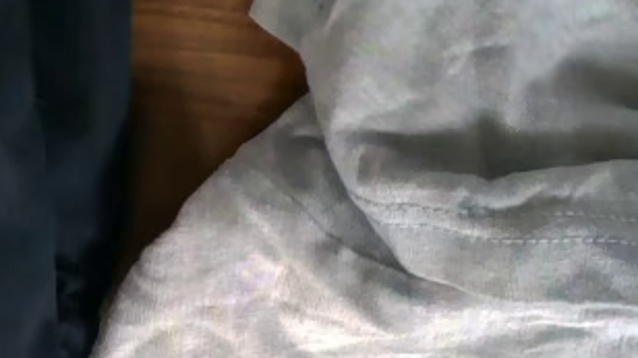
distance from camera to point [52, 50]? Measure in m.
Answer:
0.147 m
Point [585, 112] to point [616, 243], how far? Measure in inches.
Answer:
1.3 in
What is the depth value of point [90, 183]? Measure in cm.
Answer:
15.9 cm
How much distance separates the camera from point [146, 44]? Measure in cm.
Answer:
17.1 cm
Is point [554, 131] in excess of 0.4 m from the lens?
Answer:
no
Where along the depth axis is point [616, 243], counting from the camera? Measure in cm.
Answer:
14.9 cm
